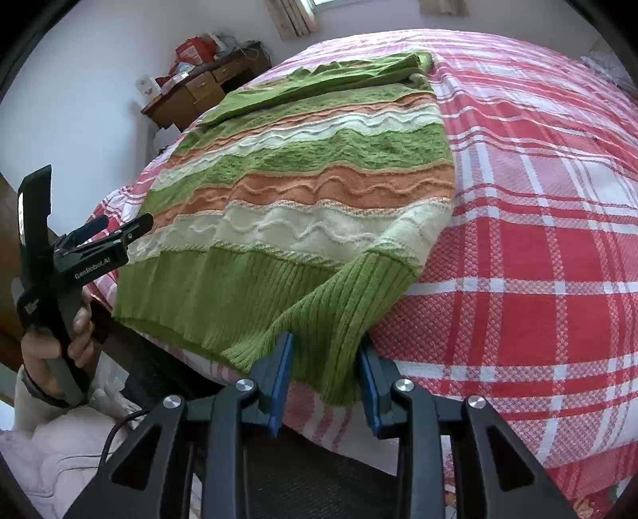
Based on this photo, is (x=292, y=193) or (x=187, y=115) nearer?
(x=292, y=193)

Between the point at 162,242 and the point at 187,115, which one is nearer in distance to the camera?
the point at 162,242

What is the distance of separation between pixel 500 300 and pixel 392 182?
9.5 cm

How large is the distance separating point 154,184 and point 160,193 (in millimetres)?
45

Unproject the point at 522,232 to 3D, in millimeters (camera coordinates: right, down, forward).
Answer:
(110, -23, 100)

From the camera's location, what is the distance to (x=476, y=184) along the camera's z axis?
121 millimetres

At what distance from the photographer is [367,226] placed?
13.6cm

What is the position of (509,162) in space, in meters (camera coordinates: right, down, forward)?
(0.127, -0.076, 0.116)

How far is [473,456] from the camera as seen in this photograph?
46 mm

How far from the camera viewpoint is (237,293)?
0.161m

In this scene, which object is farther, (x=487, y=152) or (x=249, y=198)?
(x=249, y=198)

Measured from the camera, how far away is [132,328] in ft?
0.758

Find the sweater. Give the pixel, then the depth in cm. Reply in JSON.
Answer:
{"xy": [311, 179], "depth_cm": 17.0}

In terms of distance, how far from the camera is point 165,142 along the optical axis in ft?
4.869

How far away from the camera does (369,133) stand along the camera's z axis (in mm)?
173

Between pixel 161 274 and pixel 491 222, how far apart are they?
279 mm

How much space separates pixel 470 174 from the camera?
0.125 m

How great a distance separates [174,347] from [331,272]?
0.529 ft
